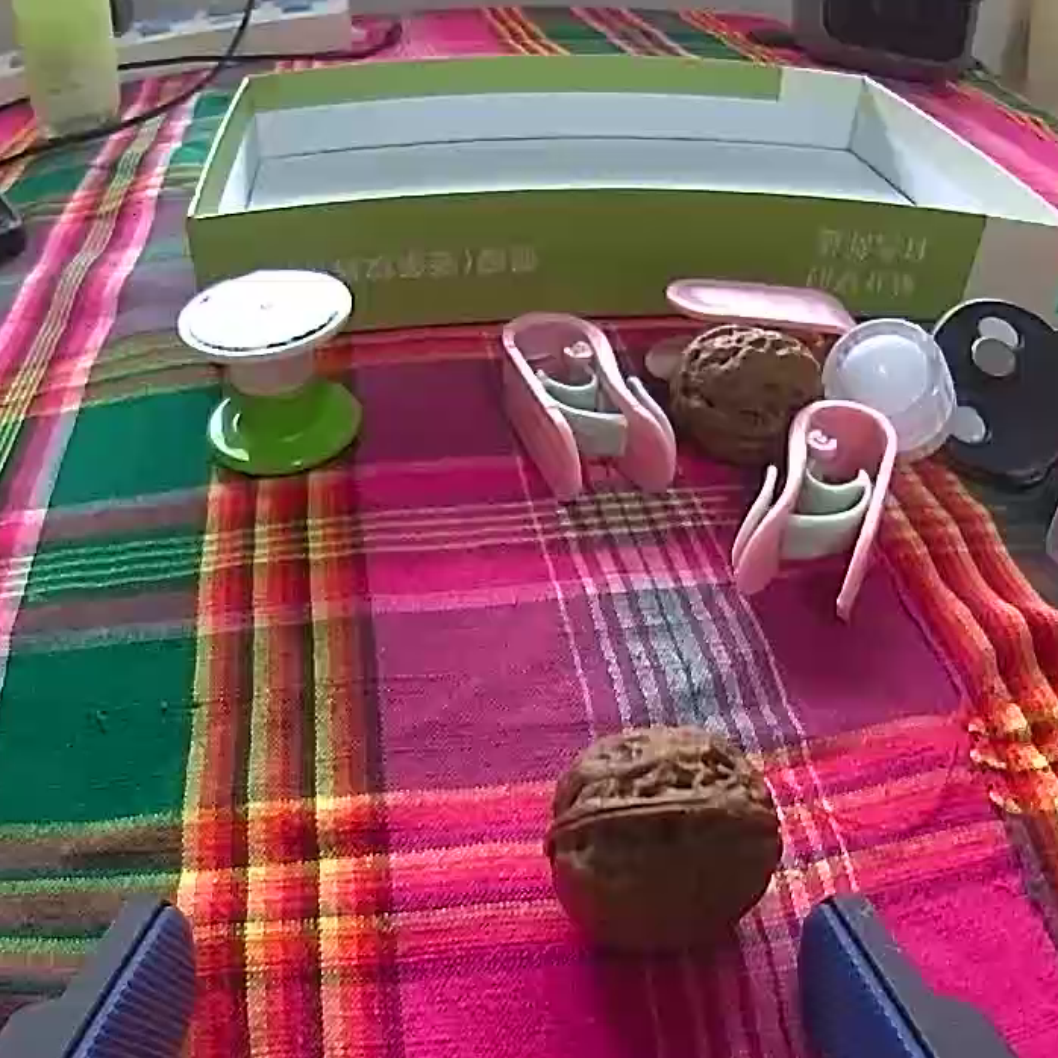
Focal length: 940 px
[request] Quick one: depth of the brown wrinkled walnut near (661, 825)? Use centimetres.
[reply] 10.6 cm
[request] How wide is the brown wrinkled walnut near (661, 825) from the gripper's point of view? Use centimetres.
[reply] 2.9 cm
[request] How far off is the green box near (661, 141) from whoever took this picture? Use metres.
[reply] 0.312 m
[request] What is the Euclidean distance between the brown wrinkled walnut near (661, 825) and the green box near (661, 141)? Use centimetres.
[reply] 30.2 cm
